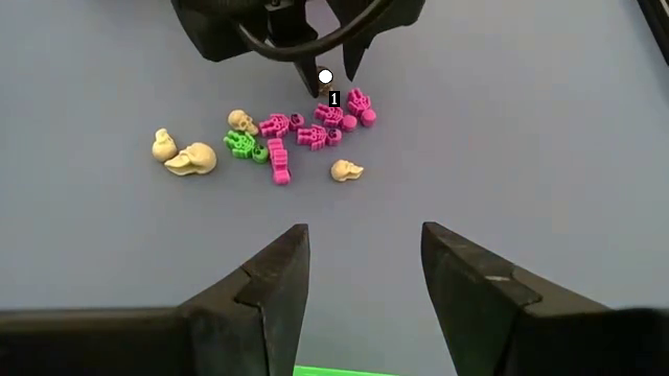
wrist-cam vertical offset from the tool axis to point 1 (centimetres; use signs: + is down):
-4.3
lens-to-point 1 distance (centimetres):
28.4
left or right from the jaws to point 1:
left
